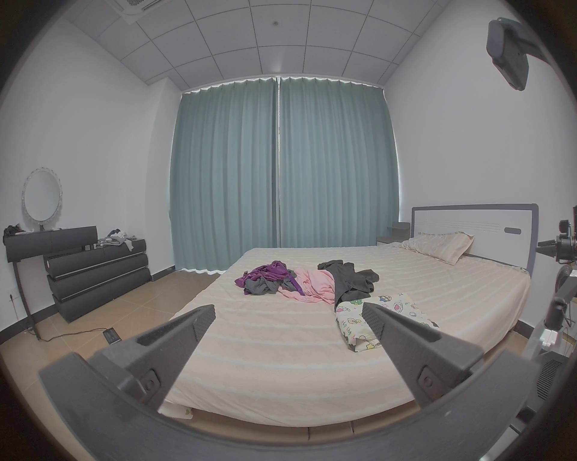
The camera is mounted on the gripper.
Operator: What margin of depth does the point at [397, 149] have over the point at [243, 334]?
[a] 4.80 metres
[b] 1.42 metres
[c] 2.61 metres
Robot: b
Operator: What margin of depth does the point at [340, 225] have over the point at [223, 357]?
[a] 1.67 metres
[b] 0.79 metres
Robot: a
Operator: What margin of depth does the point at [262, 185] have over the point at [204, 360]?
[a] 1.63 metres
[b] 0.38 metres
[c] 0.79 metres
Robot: a
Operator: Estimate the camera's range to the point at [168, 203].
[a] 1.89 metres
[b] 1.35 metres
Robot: a
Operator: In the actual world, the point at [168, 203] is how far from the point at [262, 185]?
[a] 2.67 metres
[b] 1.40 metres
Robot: b
